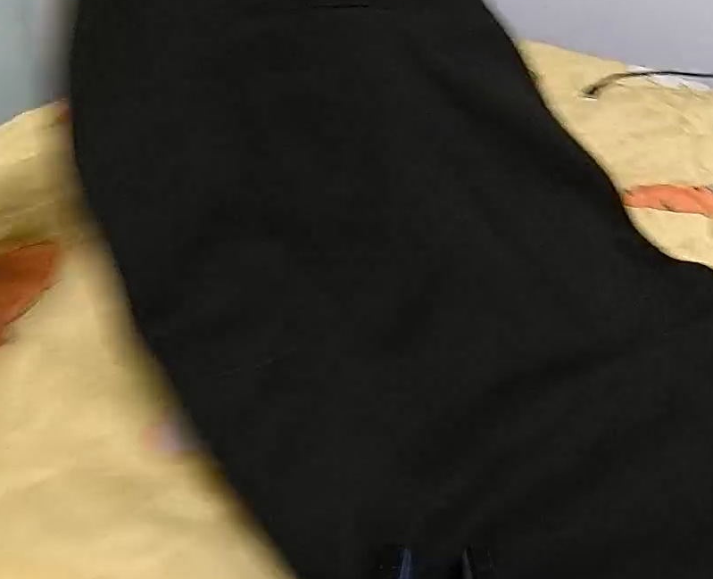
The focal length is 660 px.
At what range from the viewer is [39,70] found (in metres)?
0.771

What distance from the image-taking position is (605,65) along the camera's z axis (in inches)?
33.76

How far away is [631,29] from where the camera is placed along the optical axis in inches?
43.92

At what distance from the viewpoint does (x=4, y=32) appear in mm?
709

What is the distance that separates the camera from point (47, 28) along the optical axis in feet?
2.481

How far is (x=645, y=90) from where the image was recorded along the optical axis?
744mm

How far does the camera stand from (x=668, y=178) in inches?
19.79

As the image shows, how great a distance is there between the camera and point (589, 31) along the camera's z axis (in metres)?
1.178
